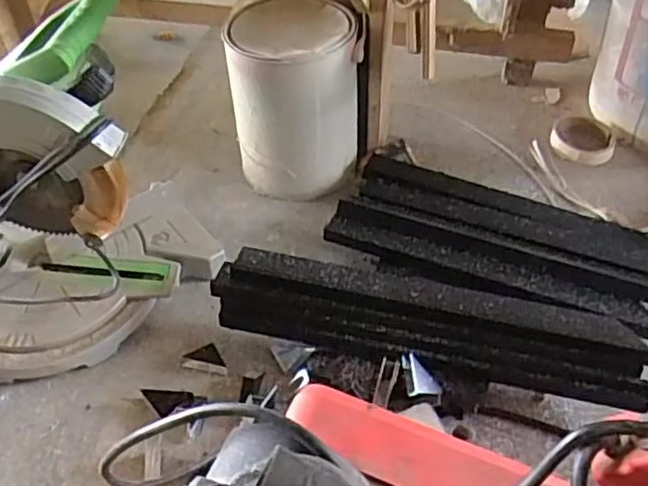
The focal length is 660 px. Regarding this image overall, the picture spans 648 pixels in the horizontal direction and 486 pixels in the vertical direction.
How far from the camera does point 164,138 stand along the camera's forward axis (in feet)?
3.420

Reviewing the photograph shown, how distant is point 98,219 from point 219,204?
241 millimetres

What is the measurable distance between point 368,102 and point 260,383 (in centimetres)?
41.3

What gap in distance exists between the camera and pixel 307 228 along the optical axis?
0.891 m

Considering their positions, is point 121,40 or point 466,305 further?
point 121,40

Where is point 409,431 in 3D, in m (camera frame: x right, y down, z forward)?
(0.054, 0.119, 0.432)

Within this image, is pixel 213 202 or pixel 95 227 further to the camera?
pixel 213 202

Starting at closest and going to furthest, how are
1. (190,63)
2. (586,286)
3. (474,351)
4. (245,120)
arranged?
1. (474,351)
2. (586,286)
3. (245,120)
4. (190,63)

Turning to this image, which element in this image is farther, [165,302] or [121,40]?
[121,40]

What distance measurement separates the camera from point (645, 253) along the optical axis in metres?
0.812

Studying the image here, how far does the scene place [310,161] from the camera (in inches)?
34.58

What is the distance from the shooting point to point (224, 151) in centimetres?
100.7

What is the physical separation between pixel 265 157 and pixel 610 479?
63.1cm

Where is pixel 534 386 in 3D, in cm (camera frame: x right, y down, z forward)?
(21.4, 14.4, 69.0)

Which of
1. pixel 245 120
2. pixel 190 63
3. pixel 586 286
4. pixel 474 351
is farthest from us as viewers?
pixel 190 63

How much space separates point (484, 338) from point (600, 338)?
0.110m

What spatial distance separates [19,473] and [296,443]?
41.8 centimetres

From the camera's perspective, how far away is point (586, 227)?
839 millimetres

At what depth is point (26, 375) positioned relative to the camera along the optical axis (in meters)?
0.731

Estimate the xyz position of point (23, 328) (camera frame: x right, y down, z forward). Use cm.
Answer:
(-33.5, 9.3, 73.8)

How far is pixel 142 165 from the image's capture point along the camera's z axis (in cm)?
100.3

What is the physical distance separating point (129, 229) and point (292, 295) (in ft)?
0.837

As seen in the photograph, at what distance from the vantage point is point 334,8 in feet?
2.793
